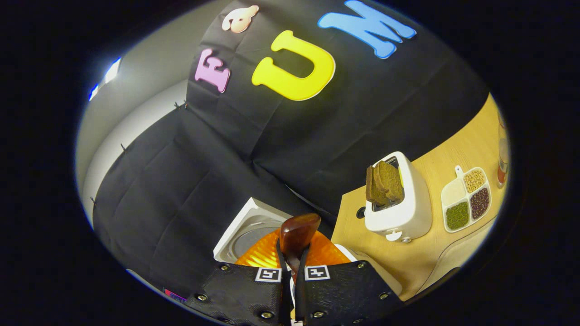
- the white toaster near (401, 208) camera distance: 21.1 centimetres
- the point at (352, 124) observed depth: 50.1 centimetres
- the point at (250, 222) depth from viewpoint: 24.8 centimetres
